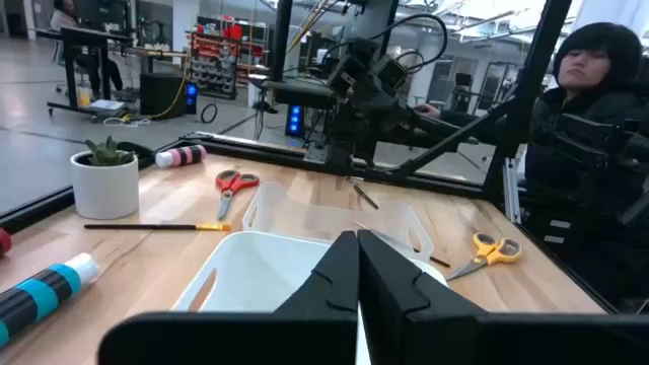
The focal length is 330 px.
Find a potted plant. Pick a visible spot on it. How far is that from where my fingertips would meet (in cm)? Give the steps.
Where the fingertips would meet: at (357, 243), depth ≈ 11.0 cm
Potted plant: at (104, 166), depth ≈ 40.8 cm
Ahead = object depth - fingertip depth = 40.8 - 11.0 = 29.8 cm
Right of the fingertips ≈ -28.9 cm
Down from the fingertips ≈ -4.4 cm
Straight-line distance = sqrt(ahead^2 + right^2 + down^2) = sqrt(29.8^2 + (-28.9)^2 + (-4.4)^2) = 41.7 cm
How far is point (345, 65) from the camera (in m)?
0.526
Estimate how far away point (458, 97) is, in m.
3.814
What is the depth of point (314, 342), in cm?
3.6
